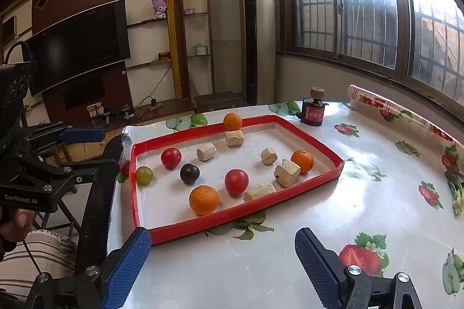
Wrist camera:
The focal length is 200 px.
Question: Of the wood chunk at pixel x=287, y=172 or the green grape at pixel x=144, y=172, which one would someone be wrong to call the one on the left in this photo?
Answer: the wood chunk

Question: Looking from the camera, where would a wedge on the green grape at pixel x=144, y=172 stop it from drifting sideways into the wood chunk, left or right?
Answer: right

